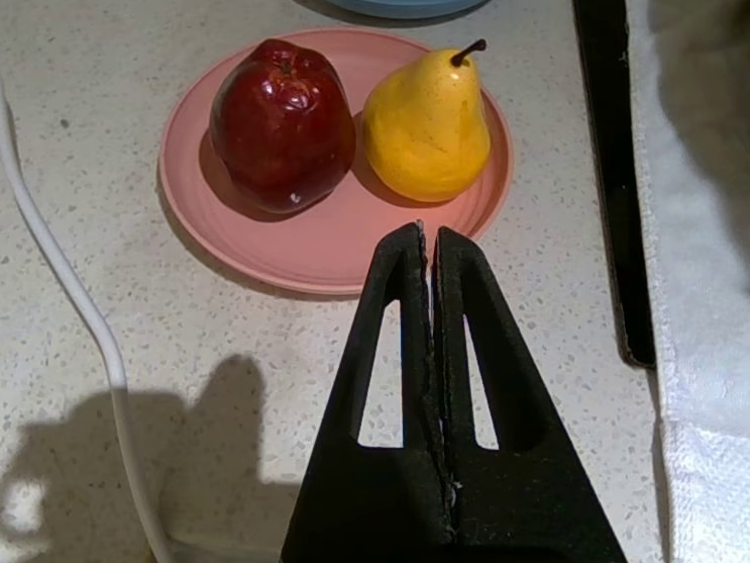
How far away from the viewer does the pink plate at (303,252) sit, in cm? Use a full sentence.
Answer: From the lens, the pink plate at (303,252) is about 36.1 cm away.
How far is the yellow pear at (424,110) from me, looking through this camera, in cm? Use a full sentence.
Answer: Relative to the camera, the yellow pear at (424,110) sits at a depth of 32.9 cm.
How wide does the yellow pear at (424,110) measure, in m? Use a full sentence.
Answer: Width-wise, the yellow pear at (424,110) comes in at 0.064 m.
